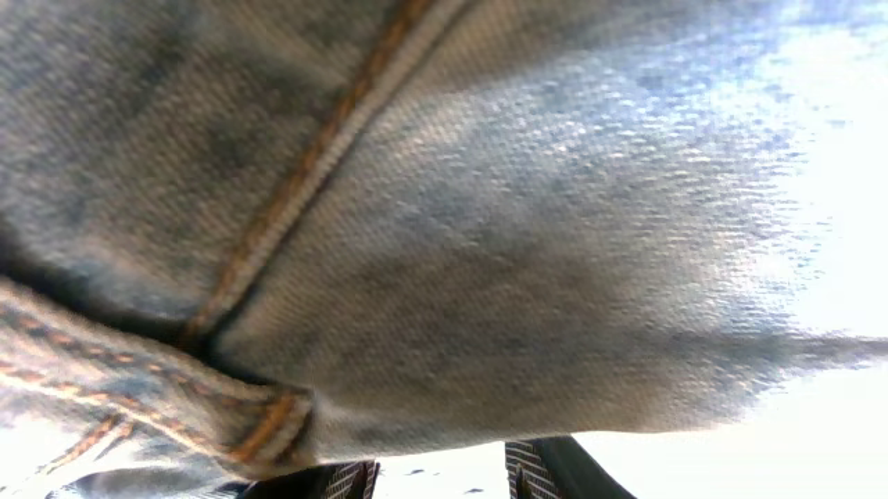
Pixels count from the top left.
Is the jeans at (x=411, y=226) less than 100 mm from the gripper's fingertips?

yes

